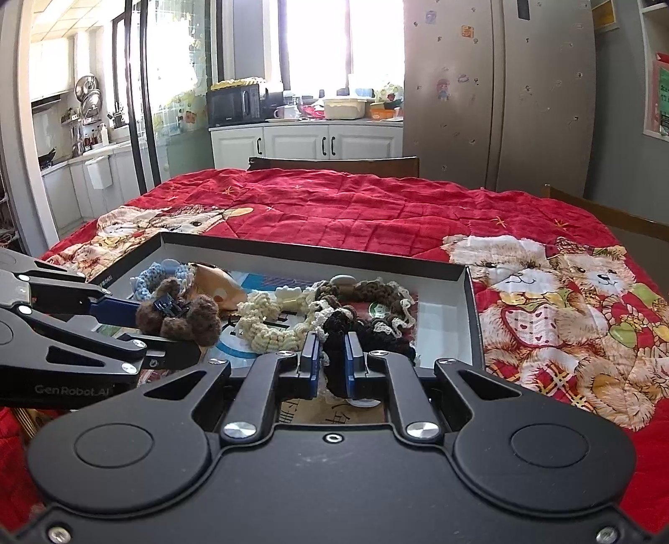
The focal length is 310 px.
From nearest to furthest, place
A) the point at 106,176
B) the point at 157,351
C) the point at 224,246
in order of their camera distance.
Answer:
the point at 157,351 → the point at 224,246 → the point at 106,176

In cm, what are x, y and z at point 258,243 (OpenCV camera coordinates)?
(-7.0, -1.9, 28.7)

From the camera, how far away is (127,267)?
273 millimetres

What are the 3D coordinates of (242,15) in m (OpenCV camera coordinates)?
(-0.709, -1.947, 1.796)

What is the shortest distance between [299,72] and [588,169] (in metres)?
2.026

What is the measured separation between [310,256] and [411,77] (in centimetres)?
122.4

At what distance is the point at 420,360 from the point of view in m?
0.195

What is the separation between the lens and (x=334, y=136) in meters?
1.734

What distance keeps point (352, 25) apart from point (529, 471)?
2.402 meters

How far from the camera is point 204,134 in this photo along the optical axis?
207.2 centimetres

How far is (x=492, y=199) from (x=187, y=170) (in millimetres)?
2091

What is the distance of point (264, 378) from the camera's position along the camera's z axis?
0.076 meters

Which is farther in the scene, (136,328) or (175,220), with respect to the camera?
(175,220)

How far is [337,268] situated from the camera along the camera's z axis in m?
0.270

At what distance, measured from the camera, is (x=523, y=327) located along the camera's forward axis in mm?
222

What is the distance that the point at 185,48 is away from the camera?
165.9cm

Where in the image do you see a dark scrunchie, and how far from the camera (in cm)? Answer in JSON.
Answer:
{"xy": [335, 334], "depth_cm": 13.3}

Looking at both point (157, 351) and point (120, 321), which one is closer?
point (157, 351)
